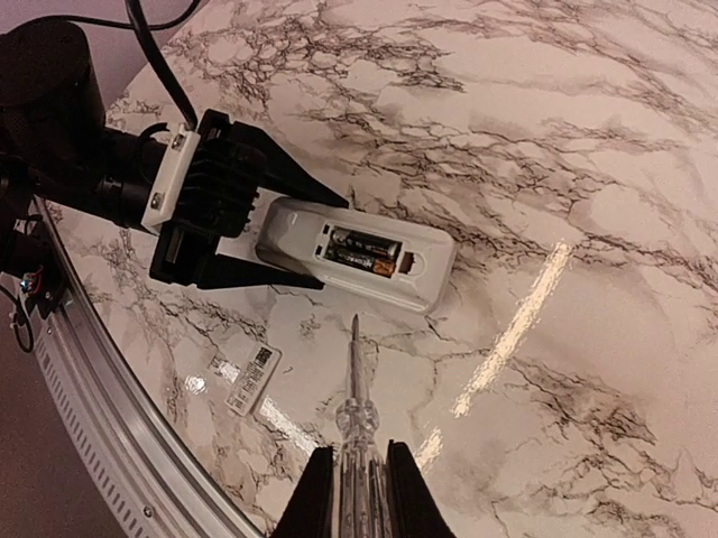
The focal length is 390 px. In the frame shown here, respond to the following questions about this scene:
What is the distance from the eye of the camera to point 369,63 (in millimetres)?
354

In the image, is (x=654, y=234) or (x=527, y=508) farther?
(x=654, y=234)

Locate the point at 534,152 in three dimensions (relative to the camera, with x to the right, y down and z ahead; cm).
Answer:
(14.0, -8.6, 26.4)

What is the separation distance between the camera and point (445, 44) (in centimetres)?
33.2

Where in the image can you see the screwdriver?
(357, 382)

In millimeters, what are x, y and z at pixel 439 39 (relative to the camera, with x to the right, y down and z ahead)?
(89, -227, 337)

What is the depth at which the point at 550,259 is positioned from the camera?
0.235 m

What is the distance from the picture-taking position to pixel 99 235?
1.346 ft

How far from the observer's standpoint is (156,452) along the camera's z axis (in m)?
0.281

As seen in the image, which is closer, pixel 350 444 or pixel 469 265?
pixel 350 444

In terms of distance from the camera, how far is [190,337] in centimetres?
30.8

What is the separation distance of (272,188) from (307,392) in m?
0.141

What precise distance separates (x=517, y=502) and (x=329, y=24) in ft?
1.643

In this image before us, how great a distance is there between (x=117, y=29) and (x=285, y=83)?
426 mm

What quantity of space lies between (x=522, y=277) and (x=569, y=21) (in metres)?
0.285

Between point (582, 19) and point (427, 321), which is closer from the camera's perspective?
point (427, 321)

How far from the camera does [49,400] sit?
0.351 metres

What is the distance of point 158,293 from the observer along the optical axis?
13.36 inches
